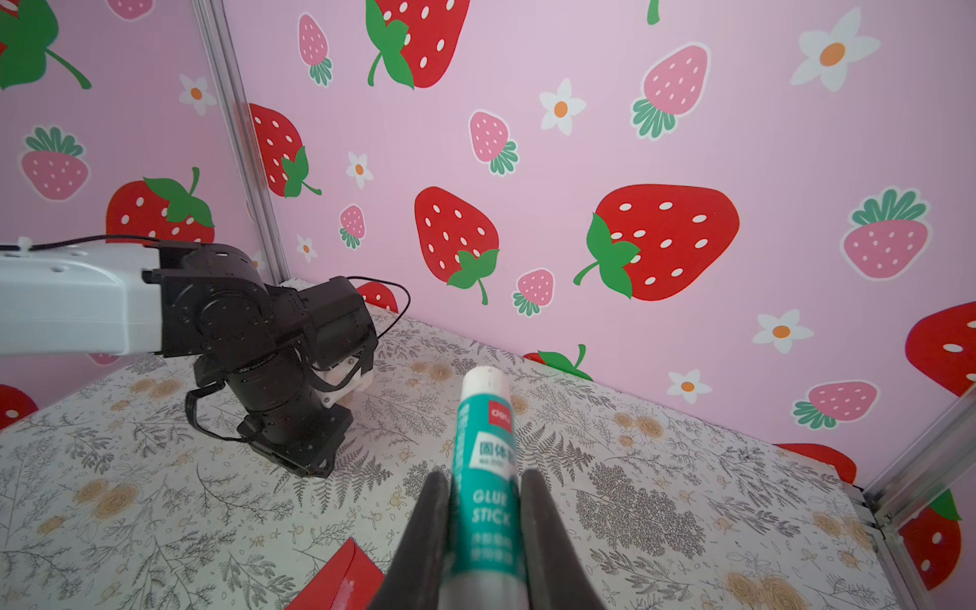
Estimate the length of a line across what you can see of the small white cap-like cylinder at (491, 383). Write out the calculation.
Actual size ~ 1.5 cm
Edge pixels: (462, 383), (508, 384)
Size in pixels = sqrt((508 - 462)**2 + (384 - 383)**2) = 46 px
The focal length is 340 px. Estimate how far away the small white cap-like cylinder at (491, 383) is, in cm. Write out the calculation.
Distance = focal length * actual size / size in pixels = 340 * 1.5 / 46 = 11.1 cm
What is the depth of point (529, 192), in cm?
51.9
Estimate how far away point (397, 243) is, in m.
0.67
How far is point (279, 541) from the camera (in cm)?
37.6
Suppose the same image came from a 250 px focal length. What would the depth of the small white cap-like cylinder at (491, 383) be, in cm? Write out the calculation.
Distance = focal length * actual size / size in pixels = 250 * 1.5 / 46 = 8.2 cm
